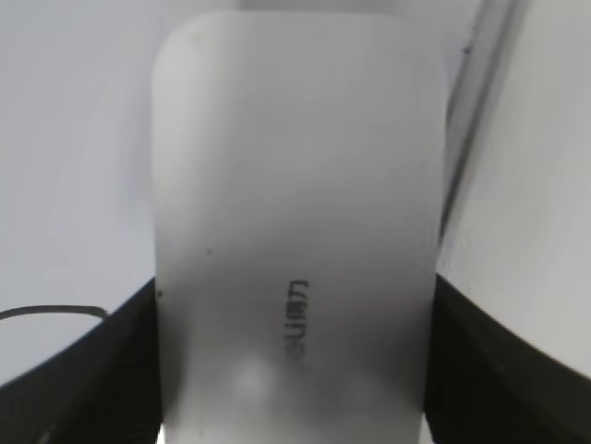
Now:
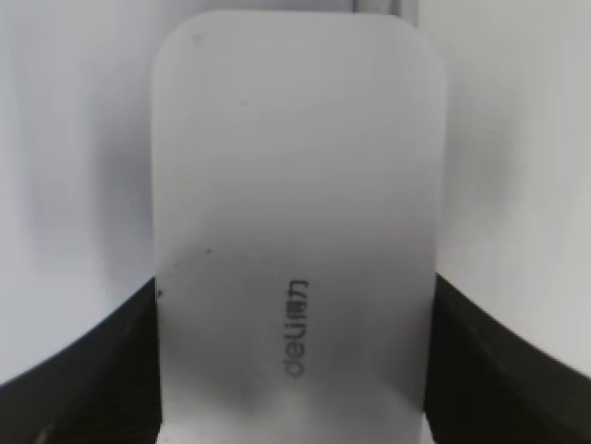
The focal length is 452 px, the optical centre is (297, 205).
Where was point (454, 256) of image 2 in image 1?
[472, 275]
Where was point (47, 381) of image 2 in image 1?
on the gripper
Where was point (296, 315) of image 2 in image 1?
moved
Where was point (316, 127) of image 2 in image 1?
[432, 149]
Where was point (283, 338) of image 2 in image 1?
moved
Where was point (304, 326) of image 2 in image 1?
moved
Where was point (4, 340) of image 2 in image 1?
[127, 251]
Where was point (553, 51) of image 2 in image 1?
[575, 145]
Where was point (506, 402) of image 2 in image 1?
on the gripper
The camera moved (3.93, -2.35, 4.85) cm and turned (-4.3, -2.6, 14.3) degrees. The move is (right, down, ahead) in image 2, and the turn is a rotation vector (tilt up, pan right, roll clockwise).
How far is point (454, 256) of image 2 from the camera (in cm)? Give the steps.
Match in image 1: (472, 275)
Lens distortion: small
Corrected for the turn = (472, 275) rotated by (4.3, 2.6, -14.3) degrees = (503, 194)
Shift in y = 194 - 256 = -62 px
Pixels from centre = 194 - 205 = -11 px
Depth = (focal length * move down - pixels from centre * move ahead) / shift = (452 * (-2.35) - (-11) * 4.85) / (-62) = (-1062.2 - (-53.35)) / (-62) = -1008.85 / (-62) = 16.3 cm
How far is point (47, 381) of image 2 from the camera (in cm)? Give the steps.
Match in image 1: it moves with the camera, so can't triangulate
Depth by eye ~ 7.1 cm
